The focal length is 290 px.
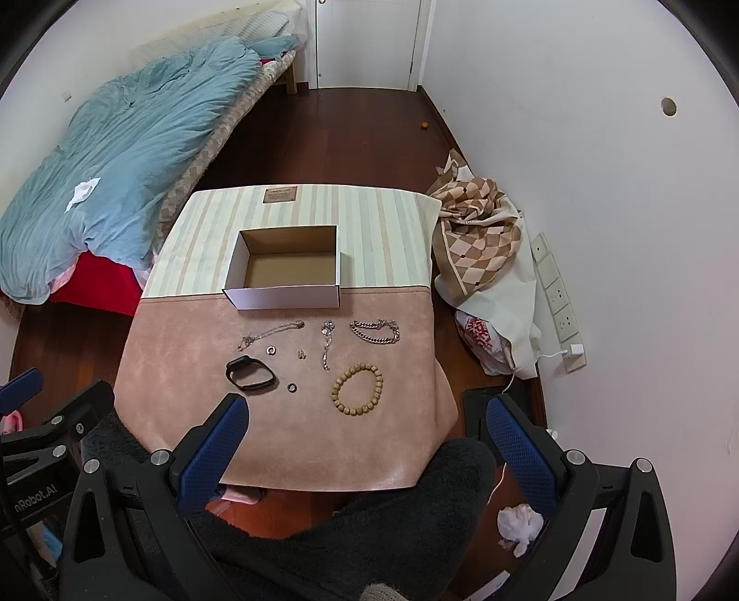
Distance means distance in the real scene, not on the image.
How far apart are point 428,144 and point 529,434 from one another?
1794mm

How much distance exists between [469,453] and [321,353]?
0.930 ft

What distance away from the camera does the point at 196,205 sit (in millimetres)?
563

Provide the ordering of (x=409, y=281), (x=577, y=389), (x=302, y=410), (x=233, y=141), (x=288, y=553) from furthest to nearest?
(x=233, y=141)
(x=577, y=389)
(x=409, y=281)
(x=302, y=410)
(x=288, y=553)

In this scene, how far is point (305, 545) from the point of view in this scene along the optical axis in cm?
27.9

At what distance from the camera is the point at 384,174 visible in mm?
1306

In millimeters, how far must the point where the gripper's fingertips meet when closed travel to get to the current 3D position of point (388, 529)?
291

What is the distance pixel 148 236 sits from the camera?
1.625 feet

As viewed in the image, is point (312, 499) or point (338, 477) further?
point (312, 499)

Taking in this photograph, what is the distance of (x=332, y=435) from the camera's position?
1.240 feet

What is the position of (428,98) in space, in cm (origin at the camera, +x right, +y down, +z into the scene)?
(47.4, -167.8, 171.5)

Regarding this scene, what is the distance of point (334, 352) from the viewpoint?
0.433 m

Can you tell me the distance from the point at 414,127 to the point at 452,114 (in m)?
0.292

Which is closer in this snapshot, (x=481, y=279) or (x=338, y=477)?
(x=338, y=477)

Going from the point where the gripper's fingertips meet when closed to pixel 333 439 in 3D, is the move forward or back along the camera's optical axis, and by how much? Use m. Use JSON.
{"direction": "forward", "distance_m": 0.246}

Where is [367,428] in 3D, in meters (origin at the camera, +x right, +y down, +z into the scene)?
(-0.001, 0.162, 0.386)

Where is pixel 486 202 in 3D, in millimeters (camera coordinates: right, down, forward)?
(407, -385, 869)

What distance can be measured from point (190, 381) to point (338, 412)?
0.249m

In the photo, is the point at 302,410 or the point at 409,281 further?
the point at 409,281

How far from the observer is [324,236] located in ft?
1.566

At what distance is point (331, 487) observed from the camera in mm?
345

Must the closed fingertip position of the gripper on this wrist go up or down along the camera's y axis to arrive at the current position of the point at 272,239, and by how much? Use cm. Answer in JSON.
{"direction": "up", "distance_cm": 16.8}

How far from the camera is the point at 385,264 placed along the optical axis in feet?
1.674

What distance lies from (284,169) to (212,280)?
107.3 centimetres

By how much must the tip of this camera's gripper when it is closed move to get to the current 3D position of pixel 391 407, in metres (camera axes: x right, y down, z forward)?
(0.034, 0.100, 0.272)

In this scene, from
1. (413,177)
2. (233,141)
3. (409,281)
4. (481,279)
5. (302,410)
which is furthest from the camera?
(233,141)

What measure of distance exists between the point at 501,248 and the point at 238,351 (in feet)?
2.551
